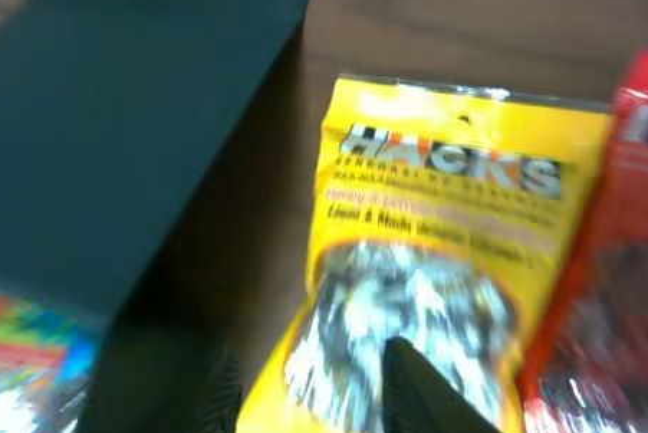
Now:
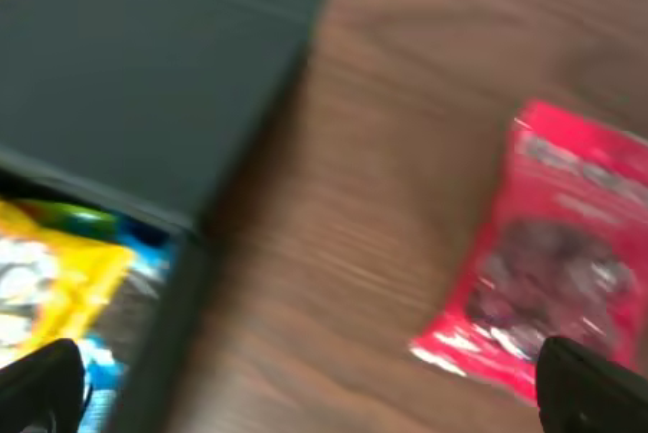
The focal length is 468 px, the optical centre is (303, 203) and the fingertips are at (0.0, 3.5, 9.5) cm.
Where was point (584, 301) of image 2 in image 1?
out of view
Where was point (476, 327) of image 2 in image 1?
[565, 425]
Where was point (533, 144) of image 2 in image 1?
out of view
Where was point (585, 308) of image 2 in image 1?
out of view
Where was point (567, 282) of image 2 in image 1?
out of view
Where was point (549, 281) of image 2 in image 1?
out of view
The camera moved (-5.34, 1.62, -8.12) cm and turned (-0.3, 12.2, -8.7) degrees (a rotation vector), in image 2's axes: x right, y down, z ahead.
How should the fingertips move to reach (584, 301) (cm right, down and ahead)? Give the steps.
Same point in image 1: out of view, so can't triangulate
Estimated depth ≈ 24.4 cm
Right of the camera ≈ 14.8 cm
Down from the camera ≈ 5.2 cm
Offset = (right, down, depth) - fingertips = (14.8, 5.2, 24.4) - (0.0, 3.5, 9.5) = (14.8, 1.7, 14.9) cm
Between the fingers? no
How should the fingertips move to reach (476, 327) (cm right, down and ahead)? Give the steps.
Same point in image 1: (565, 425)
Lens distortion: small
Corrected for the turn = (565, 425) rotated by (0.3, -12.2, 8.7) degrees = (414, 431)
Shift in y = 431 - 327 = 104 px
Pixels from centre = 431 - 203 = 228 px
Depth = (focal length · move down - pixels from centre · move ahead) / shift = (468 · 1.62 - 228 · (-8.12)) / 104 = (758.16 - (-1851.36)) / 104 = 2609.52 / 104 = 25.1 cm
Right of the camera = (x - centre x) · depth / focal length = (476 - 303) · 25.1 / 468 = 9.3 cm
Down from the camera = (y - centre y) · depth / focal length = (327 - 203) · 25.1 / 468 = 6.7 cm
Offset = (right, down, depth) - fingertips = (9.3, 6.7, 25.1) - (0.0, 3.5, 9.5) = (9.3, 3.2, 15.6) cm
Between the fingers? no
